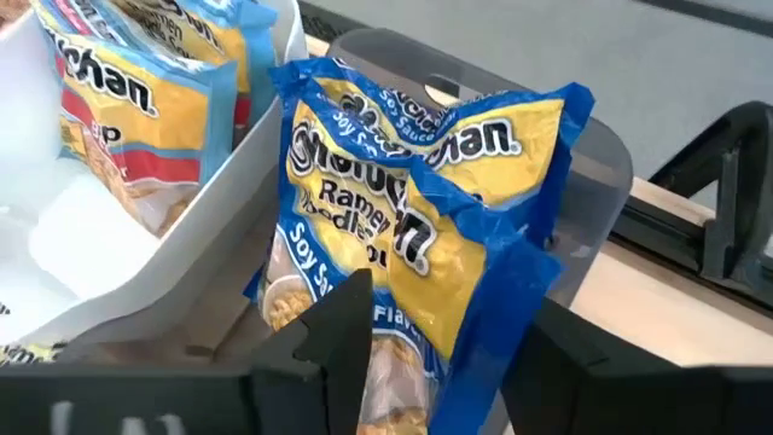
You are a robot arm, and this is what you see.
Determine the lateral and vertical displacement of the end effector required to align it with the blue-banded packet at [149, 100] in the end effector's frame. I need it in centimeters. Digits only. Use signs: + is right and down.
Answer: [-11.1, -4.5]
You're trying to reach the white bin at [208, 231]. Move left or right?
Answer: left
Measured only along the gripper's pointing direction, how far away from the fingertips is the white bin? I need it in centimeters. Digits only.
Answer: 8.8
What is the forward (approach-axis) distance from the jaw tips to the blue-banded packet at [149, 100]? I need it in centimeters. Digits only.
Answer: 7.0
